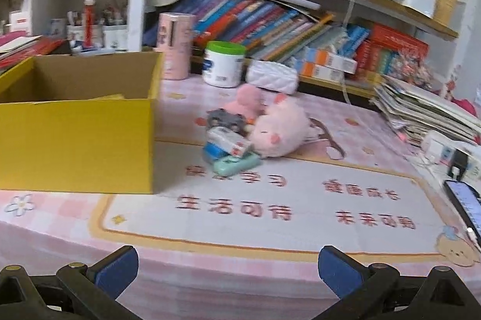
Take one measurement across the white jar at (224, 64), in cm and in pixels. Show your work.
Physical size ≈ 9.6 cm
Edge pixels: (203, 61), (243, 68)
Apparent size = sqrt((243 - 203)^2 + (68 - 61)^2) = 41 px
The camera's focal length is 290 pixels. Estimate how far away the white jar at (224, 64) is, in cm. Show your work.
Depth = focal length * physical size / apparent size = 290 * 9.6 / 41 = 67.9 cm
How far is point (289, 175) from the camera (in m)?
0.409
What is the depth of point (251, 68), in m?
0.668
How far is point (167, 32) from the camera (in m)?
0.598
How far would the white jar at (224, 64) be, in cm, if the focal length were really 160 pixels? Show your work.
Depth = focal length * physical size / apparent size = 160 * 9.6 / 41 = 37.5 cm
